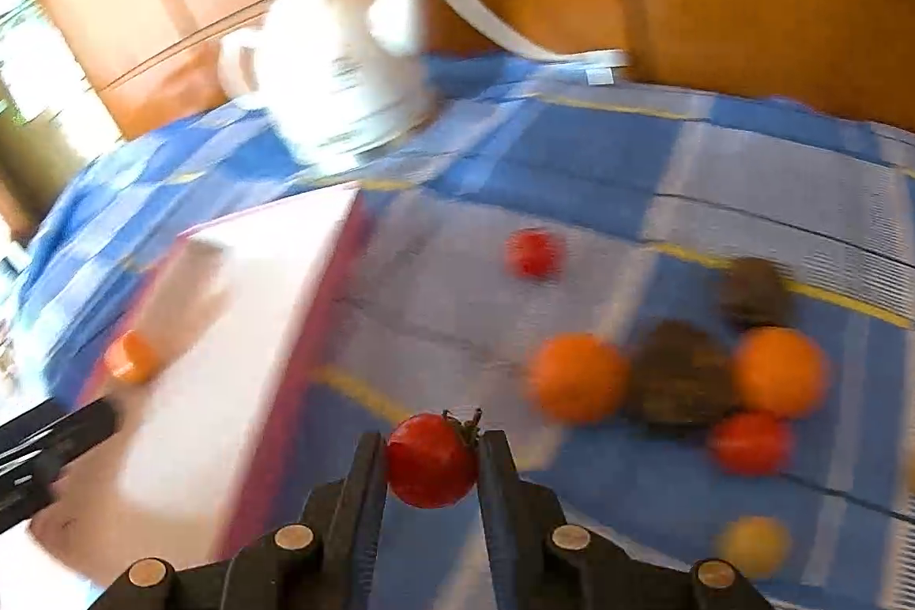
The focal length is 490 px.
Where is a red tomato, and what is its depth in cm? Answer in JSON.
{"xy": [431, 461], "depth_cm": 11.3}
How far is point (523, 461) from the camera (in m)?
0.20
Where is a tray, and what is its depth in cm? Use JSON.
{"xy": [315, 348], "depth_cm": 26.8}
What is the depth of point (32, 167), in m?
2.91
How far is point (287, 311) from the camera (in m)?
0.31
